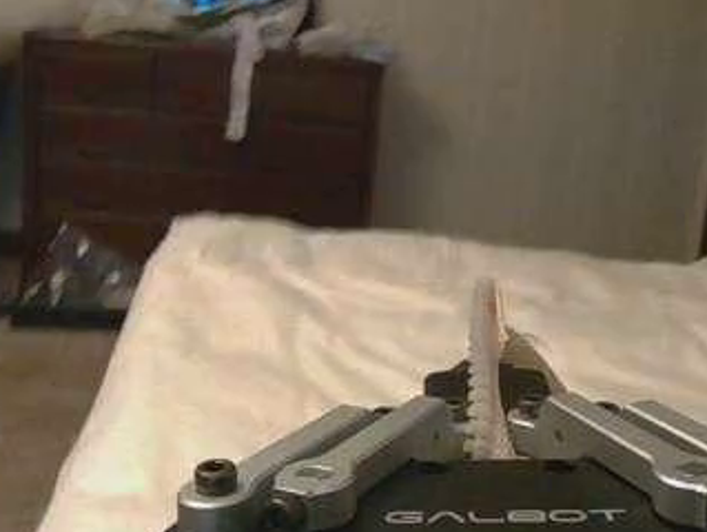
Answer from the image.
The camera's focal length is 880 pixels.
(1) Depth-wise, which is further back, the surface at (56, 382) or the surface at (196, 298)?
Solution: The surface at (56, 382)
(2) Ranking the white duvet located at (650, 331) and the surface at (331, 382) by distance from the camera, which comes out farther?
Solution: The white duvet located at (650, 331)
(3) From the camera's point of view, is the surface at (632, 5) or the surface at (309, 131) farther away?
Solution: The surface at (632, 5)
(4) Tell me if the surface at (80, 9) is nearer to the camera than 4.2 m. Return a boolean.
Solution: True
